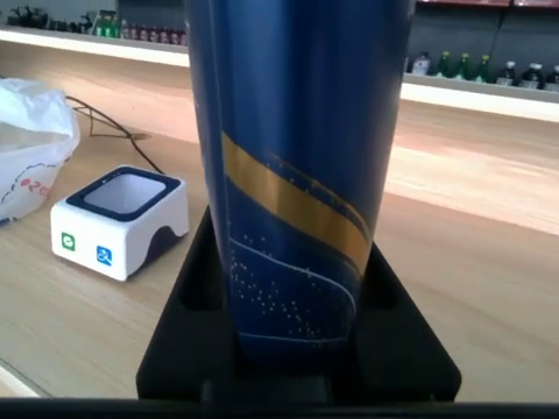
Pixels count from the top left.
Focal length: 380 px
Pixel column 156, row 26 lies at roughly 2303 millimeters from the camera.
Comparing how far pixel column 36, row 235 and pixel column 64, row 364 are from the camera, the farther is pixel column 36, row 235.
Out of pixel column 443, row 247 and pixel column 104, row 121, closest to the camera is pixel column 443, row 247.
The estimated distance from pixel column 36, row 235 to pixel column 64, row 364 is 176 millimeters.
